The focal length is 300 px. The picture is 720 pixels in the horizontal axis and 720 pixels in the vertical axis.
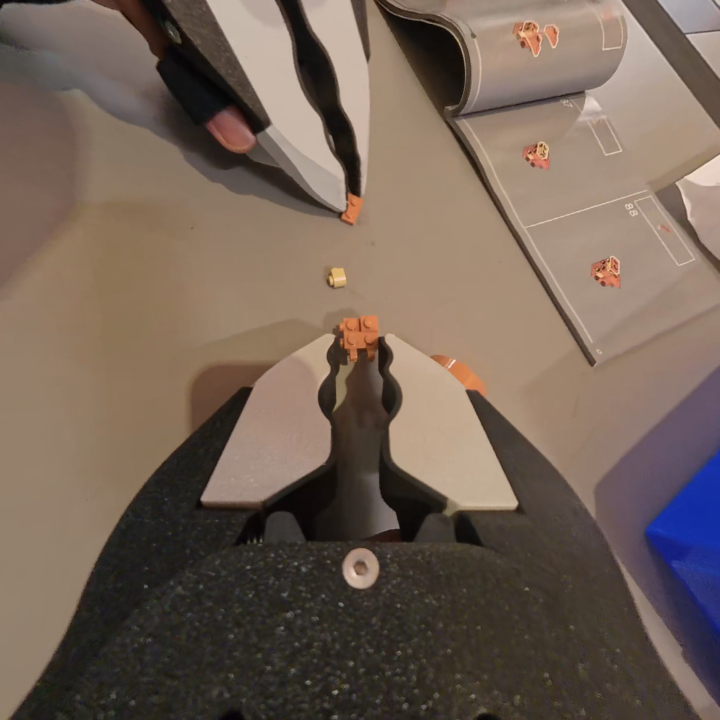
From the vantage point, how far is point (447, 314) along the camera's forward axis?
0.172 m

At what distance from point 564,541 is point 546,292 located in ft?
0.555

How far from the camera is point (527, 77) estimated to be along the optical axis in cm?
19.5

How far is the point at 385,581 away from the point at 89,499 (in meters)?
0.139

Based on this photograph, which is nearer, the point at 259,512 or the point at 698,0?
the point at 259,512

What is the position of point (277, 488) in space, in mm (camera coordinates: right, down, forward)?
(-18, 28, 66)

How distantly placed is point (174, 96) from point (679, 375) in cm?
30.4

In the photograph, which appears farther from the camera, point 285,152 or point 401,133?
point 401,133

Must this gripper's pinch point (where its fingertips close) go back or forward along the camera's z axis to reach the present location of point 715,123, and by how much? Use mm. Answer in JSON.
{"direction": "forward", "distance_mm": 116}

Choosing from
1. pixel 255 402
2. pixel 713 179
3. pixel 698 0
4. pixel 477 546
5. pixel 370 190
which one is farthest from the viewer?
pixel 698 0

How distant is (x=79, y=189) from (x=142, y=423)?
0.129 meters

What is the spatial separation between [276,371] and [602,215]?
0.245 m

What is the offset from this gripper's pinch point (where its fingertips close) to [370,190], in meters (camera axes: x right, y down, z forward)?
(0.007, -0.095, 0.042)

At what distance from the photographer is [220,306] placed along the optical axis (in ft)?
0.503

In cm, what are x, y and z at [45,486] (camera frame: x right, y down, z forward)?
(-12.7, 5.1, 12.2)

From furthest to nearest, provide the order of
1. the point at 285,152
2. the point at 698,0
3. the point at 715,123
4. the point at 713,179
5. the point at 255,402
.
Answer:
the point at 698,0 → the point at 715,123 → the point at 713,179 → the point at 285,152 → the point at 255,402

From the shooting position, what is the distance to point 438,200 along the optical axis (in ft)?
0.633

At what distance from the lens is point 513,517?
62mm

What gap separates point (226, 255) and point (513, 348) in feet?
0.548

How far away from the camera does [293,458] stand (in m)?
0.072

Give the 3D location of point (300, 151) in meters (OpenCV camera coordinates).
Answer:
(-0.027, -0.094, 0.137)

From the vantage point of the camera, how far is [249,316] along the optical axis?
154 millimetres

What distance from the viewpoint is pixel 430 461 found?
0.072 m

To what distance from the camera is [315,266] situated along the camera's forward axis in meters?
0.167

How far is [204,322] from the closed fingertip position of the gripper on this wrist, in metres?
0.078

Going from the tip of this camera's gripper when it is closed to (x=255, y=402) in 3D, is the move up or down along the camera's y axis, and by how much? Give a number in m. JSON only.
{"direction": "down", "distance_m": 0.022}

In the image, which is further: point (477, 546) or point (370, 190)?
point (370, 190)
